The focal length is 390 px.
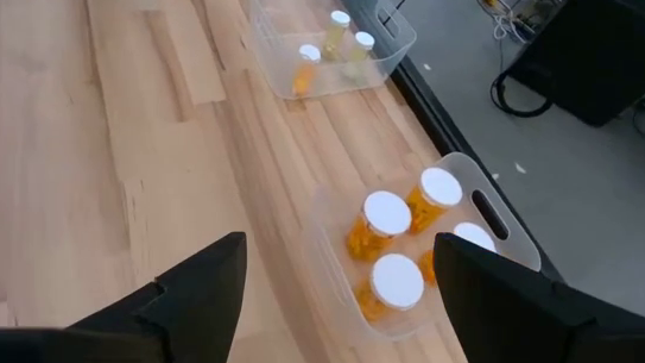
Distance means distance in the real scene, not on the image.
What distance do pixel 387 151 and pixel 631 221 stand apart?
206.2 cm

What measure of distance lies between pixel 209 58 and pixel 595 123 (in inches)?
99.37

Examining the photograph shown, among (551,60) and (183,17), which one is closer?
(183,17)

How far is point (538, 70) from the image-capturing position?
7.317 ft

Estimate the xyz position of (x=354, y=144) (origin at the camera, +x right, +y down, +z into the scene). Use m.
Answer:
(0.040, -0.046, 0.488)

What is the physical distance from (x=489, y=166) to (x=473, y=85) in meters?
0.599

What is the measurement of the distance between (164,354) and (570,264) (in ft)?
6.515

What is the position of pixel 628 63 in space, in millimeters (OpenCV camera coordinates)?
(1580, -607, 2027)

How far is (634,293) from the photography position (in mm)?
1695

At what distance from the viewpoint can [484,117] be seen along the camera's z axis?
2.090 meters

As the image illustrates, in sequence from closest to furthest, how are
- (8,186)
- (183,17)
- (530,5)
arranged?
1. (8,186)
2. (183,17)
3. (530,5)

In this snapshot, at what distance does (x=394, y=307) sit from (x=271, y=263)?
124 mm

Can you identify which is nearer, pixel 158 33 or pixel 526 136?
pixel 158 33

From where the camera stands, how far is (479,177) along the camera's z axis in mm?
407

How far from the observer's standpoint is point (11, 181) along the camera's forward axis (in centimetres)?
34.1

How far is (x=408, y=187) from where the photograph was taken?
475 millimetres

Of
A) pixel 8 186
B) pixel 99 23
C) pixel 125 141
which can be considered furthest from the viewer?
pixel 99 23

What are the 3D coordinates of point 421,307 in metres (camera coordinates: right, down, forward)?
(0.099, 0.127, 0.391)

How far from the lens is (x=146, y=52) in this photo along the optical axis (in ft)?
1.559

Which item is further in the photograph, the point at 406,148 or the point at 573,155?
the point at 573,155

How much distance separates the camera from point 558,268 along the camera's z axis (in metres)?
1.650

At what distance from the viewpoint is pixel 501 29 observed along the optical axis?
272.5 cm

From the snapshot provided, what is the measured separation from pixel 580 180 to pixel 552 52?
2.320ft
